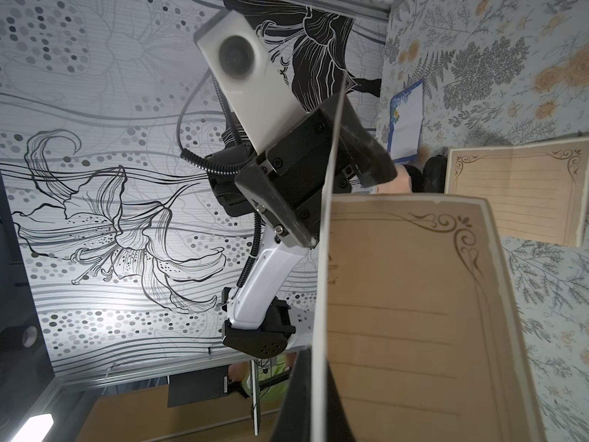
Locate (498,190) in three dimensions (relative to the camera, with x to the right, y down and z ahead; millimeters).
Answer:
(334, -47, 381)

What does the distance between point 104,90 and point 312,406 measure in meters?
0.798

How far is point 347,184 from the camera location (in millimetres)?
197

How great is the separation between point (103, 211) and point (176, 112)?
0.311 metres

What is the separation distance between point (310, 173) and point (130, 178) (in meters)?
0.662

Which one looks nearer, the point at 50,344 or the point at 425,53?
the point at 425,53

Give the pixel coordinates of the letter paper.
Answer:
[411, 305]

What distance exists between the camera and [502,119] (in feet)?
1.242

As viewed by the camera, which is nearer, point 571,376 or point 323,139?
point 323,139

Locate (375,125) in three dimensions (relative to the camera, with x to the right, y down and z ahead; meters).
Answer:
(0.270, -0.294, 0.795)

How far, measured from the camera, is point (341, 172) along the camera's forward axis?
197 millimetres

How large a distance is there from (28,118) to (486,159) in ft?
3.138

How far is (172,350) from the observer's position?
2.748 ft

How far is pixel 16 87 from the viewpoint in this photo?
1.941ft

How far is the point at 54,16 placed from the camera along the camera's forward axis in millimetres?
576

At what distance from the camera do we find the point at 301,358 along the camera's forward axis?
0.086m

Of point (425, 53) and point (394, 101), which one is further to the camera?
point (394, 101)

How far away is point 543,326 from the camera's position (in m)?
0.328
